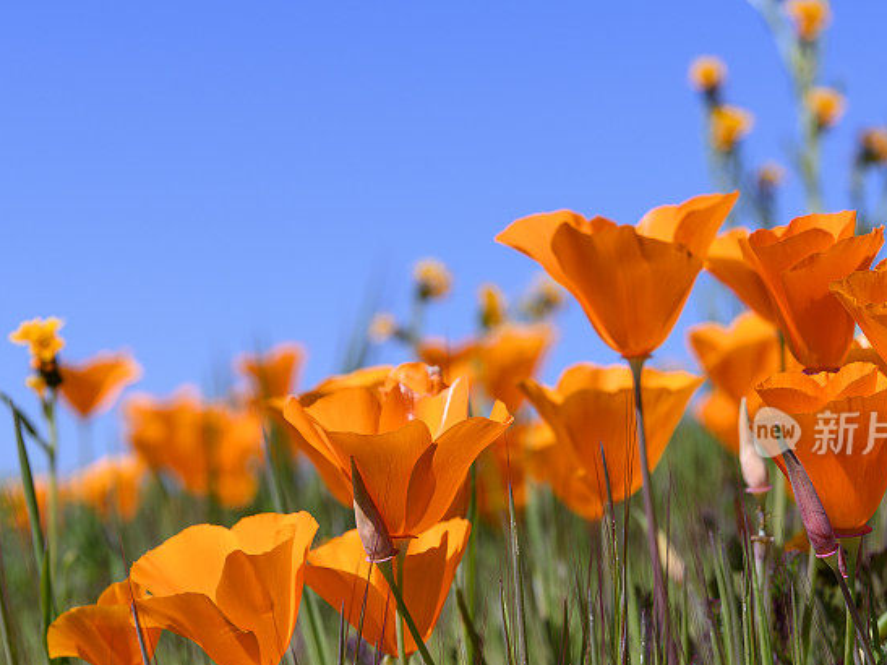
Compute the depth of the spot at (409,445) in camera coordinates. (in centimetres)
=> ~33.2 centimetres
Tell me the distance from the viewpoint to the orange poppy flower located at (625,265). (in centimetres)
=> ~38.4 centimetres
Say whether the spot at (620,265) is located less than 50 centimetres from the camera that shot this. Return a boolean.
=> true
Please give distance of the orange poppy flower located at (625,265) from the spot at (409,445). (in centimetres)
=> ~8.1 centimetres
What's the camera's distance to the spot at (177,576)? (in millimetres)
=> ~358 millimetres
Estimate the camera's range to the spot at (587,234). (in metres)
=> ~0.379 metres
